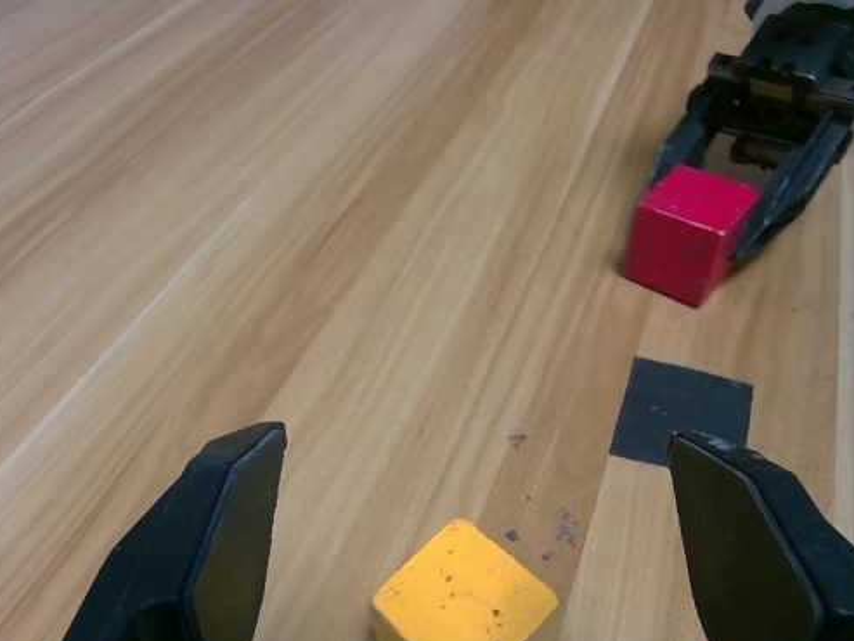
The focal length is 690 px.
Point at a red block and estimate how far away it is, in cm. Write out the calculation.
Pixel: (692, 217)
Endpoints: (662, 294), (709, 174)
Apparent size = sqrt((709 - 662)**2 + (294 - 174)**2) = 129 px
Real size ~ 5.6 cm
Distance from the camera = focal length * real size / apparent size = 690 * 5.6 / 129 = 30.0 cm
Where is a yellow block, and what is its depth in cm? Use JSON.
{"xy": [463, 615], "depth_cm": 18.3}
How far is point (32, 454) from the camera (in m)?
0.279
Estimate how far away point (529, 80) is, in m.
0.469
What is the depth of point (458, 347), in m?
0.306
